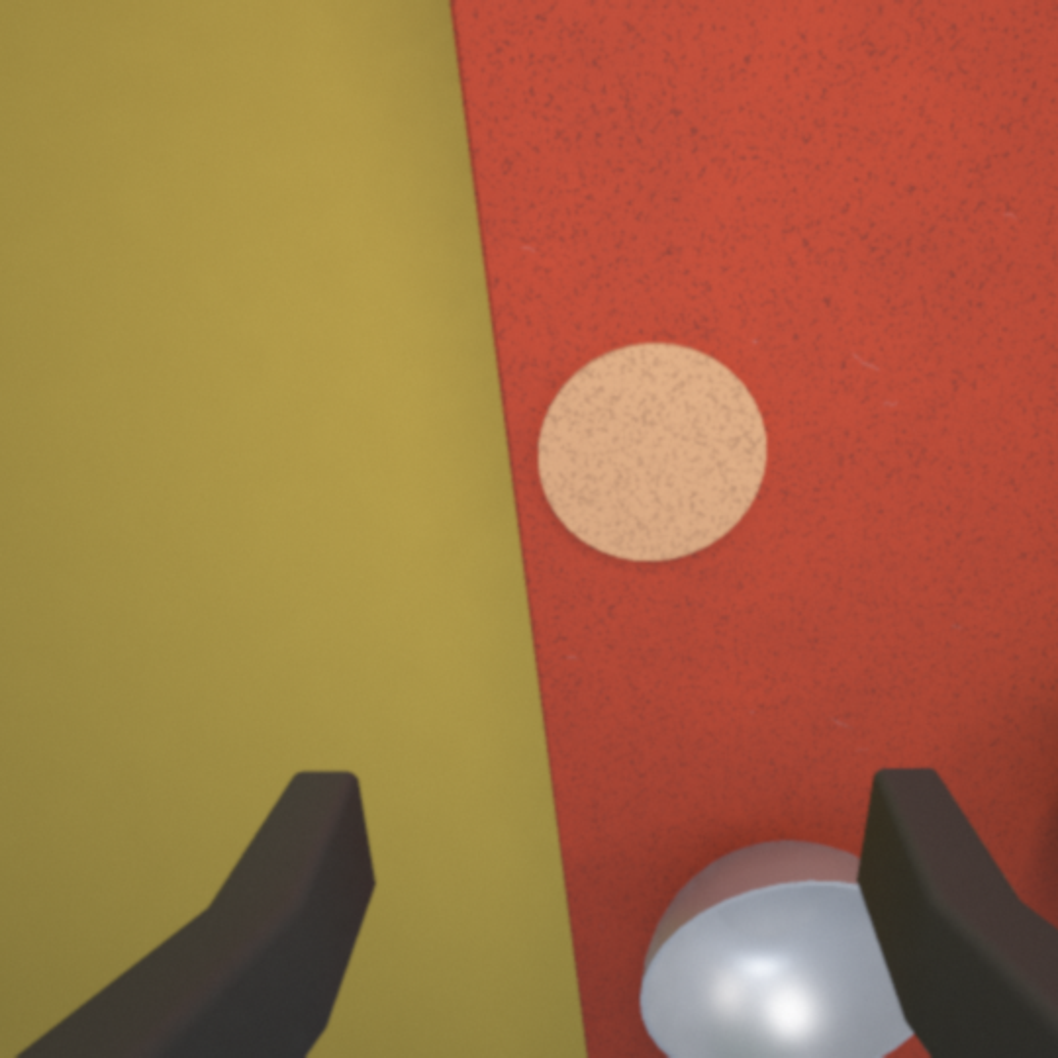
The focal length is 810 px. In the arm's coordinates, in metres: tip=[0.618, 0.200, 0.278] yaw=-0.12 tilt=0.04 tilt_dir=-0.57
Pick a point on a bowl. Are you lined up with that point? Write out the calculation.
Bowl: at (770, 961)
Going straight down, the gripper lands at: (593, 396)
Gap right in the image ~ 0.103 m
Gap up in the image ~ -0.353 m
Image right, in the arm's axes = (cos(yaw), sin(yaw)) = (cos(-0.12), sin(-0.12)) = (0.993, -0.120)
Image up, in the arm's axes = (-sin(yaw), cos(yaw)) = (0.120, 0.993)
Move = gap right * image right + gap up * image up = 0.103 * (0.993, -0.120) + (-0.353) * (0.120, 0.993) = (0.060, -0.363) m
Goal = tip + move = (0.618, 0.200) + (0.060, -0.363) = (0.678, -0.163) m
Distance to move = sqrt(0.060**2 + (-0.363)**2) = 0.368 m
Lined up (within 0.02 m)? 0.368 >= 0.02, so no
